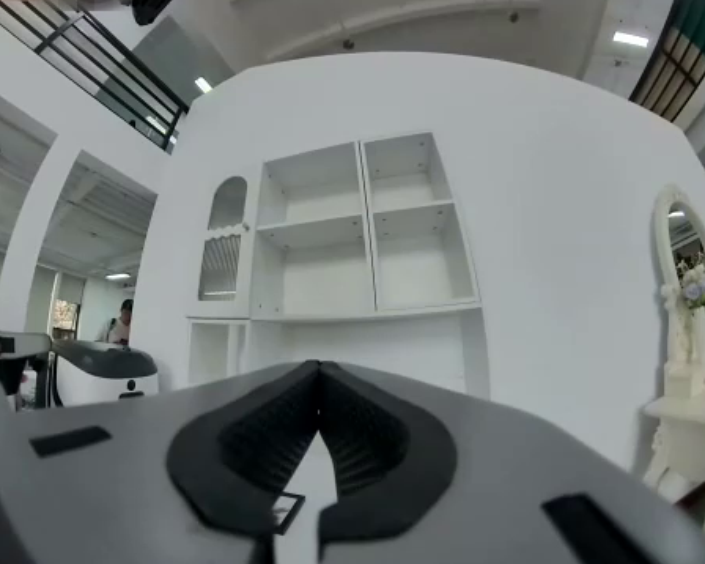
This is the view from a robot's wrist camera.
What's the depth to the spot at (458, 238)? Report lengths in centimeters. 69.6 centimeters
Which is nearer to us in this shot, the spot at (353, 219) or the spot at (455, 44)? the spot at (353, 219)
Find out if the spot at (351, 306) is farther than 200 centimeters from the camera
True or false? false
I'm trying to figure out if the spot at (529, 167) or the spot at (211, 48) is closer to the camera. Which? the spot at (529, 167)
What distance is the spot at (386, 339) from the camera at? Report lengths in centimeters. 91.4 centimeters
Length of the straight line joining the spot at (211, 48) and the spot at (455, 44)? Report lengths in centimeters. 388.6 centimeters
